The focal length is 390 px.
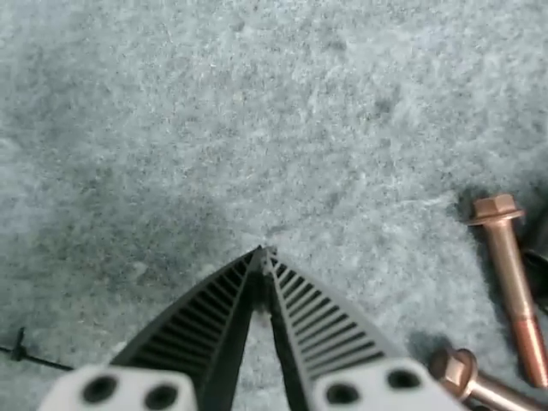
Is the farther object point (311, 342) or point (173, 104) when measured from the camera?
point (173, 104)

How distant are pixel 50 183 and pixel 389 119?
0.157m

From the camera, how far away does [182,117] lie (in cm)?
18.1

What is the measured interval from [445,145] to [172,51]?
0.134m

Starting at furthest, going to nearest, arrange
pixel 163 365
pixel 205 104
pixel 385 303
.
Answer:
pixel 205 104
pixel 385 303
pixel 163 365

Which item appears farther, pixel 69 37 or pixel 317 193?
pixel 69 37

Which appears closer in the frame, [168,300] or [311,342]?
[311,342]

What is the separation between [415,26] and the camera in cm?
18.1

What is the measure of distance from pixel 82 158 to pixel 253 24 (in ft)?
0.338

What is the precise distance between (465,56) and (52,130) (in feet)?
0.641

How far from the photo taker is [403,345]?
0.155 m

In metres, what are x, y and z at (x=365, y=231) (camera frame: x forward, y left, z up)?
(0.165, -0.039, -0.011)

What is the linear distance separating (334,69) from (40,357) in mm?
182

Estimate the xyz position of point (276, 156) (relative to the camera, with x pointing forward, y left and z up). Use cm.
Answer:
(17.4, -0.1, 2.2)

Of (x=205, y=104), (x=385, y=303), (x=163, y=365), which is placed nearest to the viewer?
(x=163, y=365)

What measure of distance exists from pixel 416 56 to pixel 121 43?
14.2 centimetres

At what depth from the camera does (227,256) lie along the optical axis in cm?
16.7

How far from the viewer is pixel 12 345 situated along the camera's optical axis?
0.548ft

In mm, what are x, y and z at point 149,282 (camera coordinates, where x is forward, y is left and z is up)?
(168, 54, -33)

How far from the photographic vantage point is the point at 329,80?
179 millimetres

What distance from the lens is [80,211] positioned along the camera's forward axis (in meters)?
0.176

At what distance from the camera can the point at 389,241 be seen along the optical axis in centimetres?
16.3

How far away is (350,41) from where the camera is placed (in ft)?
0.596
